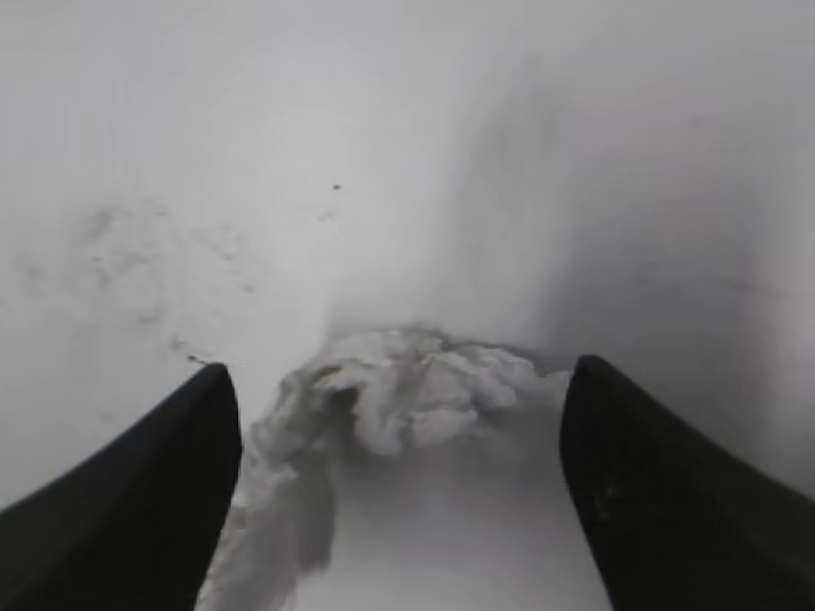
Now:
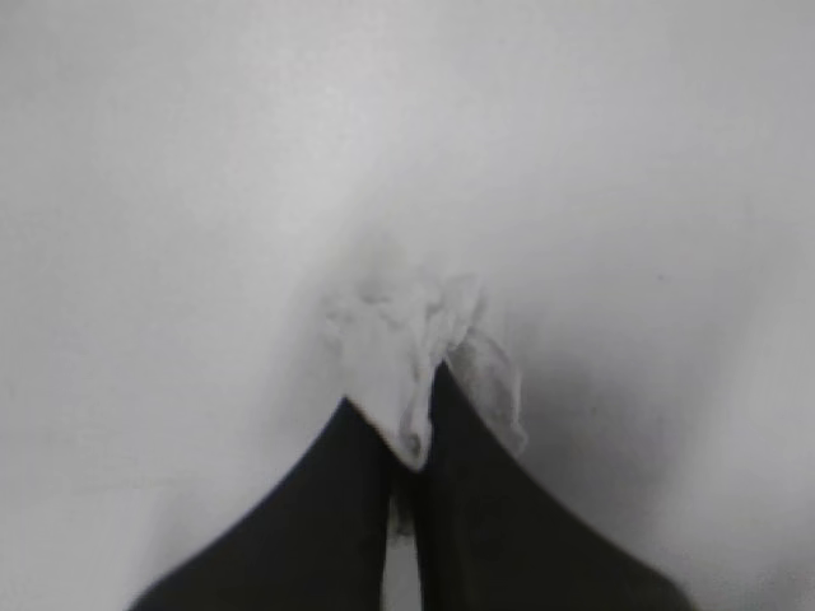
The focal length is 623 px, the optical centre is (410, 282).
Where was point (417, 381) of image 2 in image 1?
moved
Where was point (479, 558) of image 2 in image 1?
on the gripper
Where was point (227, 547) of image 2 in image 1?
on the gripper
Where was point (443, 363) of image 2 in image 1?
moved
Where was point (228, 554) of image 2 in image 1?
on the gripper
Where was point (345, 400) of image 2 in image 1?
on the gripper
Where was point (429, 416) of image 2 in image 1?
on the gripper
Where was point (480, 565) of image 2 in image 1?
on the gripper
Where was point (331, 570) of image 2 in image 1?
on the gripper
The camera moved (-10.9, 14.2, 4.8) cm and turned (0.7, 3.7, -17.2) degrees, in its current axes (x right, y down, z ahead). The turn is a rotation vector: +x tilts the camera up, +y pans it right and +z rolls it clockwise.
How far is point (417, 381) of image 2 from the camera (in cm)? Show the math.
Match in image 1: it moved, so can't triangulate
Estimated depth ≈ 10.8 cm
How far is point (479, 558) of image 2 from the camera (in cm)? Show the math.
Match in image 1: it moves with the camera, so can't triangulate
Estimated depth ≈ 6.2 cm
